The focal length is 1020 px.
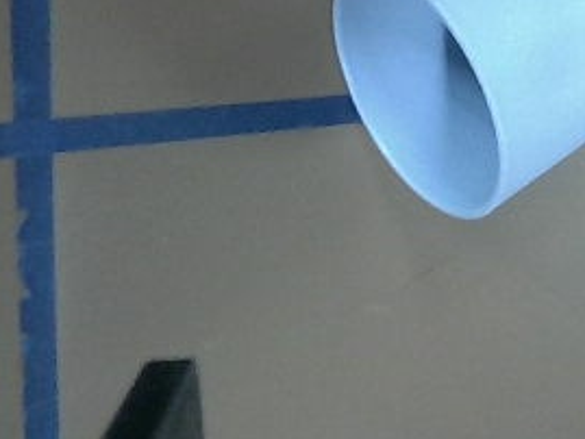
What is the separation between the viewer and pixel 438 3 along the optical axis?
0.246 meters

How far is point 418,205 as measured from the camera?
345mm

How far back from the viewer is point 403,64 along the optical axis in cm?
30.5

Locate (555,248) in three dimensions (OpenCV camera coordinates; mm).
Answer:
(99, 11, 377)

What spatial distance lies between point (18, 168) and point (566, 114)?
0.148 metres

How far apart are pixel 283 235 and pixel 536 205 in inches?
3.91

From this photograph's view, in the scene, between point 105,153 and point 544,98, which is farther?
point 105,153

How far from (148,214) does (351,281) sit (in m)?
0.075

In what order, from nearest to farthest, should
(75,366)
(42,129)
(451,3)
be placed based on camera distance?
(451,3) → (42,129) → (75,366)

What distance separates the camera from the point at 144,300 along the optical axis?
0.317 meters

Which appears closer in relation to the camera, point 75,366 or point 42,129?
point 42,129

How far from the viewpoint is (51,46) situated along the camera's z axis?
0.914 feet

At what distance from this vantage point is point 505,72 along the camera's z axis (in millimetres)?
246

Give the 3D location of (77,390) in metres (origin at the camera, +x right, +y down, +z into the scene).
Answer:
(-0.063, 0.050, 0.318)

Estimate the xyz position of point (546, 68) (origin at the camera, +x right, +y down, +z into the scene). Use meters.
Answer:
(0.065, -0.038, 0.252)

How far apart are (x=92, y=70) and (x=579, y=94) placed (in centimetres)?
13.2

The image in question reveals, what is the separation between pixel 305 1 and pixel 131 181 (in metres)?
0.073

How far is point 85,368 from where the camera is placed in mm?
317

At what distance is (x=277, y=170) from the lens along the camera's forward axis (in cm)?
31.8

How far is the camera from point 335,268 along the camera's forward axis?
0.340 metres

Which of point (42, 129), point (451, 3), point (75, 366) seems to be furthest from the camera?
point (75, 366)

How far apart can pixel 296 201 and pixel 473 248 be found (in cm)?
7.4
